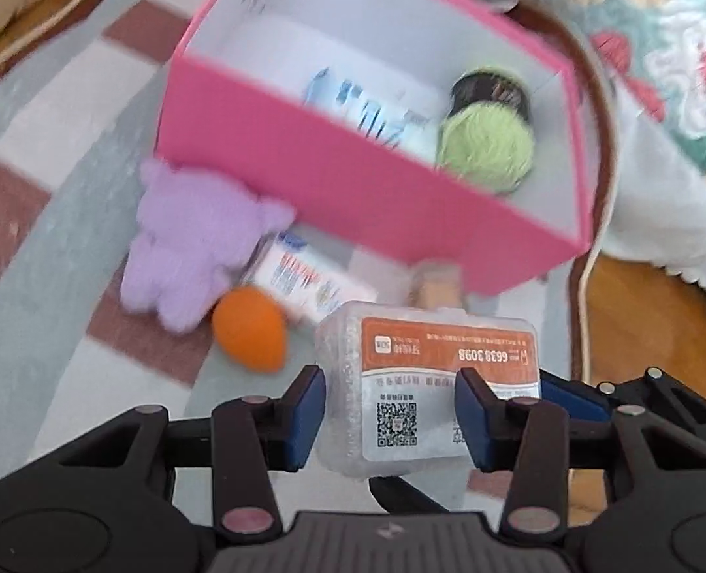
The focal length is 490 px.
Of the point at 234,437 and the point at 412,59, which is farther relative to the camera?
the point at 412,59

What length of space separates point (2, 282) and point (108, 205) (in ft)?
0.278

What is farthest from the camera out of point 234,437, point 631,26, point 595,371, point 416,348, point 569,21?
point 595,371

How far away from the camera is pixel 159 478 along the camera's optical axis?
0.077m

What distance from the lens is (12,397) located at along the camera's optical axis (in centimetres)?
21.4

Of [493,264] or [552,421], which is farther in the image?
[493,264]

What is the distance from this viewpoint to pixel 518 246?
310mm

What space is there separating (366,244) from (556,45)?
283 mm

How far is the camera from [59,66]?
0.953 feet

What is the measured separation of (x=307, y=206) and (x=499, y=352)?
0.188m

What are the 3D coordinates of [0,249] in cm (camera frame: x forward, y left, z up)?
(23.6, 21.1, 1.9)

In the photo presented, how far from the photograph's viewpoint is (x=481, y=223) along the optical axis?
0.969ft

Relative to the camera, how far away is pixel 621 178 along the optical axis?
42.9 cm

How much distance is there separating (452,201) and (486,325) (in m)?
0.132

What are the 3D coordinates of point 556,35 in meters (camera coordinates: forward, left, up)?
(0.397, -0.194, 0.242)

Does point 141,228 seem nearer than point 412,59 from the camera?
Yes

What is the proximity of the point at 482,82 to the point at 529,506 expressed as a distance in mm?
387

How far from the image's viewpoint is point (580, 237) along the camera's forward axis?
308 millimetres

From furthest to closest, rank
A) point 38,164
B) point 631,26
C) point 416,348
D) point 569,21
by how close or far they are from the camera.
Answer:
point 569,21 → point 631,26 → point 38,164 → point 416,348

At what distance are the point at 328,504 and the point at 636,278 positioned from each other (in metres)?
0.463

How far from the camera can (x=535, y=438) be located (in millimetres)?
83

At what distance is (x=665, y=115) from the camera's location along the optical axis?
0.364 meters

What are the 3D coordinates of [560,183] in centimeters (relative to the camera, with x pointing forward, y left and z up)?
(34.7, -16.0, 8.0)
